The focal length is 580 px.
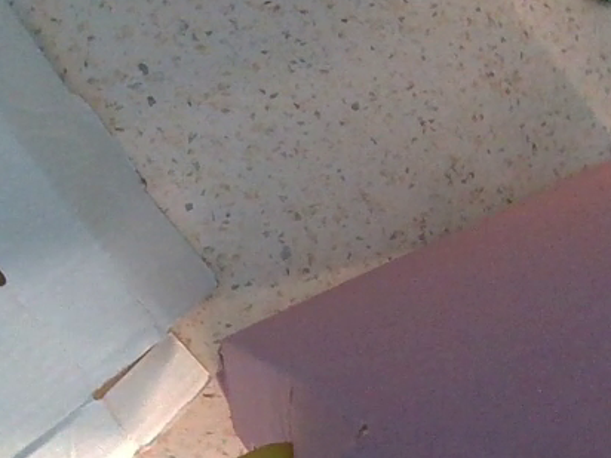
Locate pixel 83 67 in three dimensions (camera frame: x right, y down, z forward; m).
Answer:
(-0.078, -0.057, 0.206)

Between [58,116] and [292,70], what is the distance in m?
0.086

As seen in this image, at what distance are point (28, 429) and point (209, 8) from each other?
0.159 m

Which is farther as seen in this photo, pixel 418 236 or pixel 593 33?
pixel 593 33

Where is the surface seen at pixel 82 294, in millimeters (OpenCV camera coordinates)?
(-72, 21, 182)

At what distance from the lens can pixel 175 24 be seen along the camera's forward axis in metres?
0.214

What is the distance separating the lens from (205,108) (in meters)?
0.214

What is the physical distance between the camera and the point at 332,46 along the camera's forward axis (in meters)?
0.226

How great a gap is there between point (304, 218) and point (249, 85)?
0.054 m

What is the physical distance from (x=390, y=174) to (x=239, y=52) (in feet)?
0.240

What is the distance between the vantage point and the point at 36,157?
18.1 cm

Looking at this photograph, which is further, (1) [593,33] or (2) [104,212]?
(1) [593,33]

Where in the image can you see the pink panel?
[531,418]

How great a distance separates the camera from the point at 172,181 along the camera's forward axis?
8.22 inches

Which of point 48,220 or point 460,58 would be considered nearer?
point 48,220

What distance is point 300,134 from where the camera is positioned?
22.0 centimetres

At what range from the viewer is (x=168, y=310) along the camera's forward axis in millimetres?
194

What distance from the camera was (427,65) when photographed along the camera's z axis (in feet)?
0.768
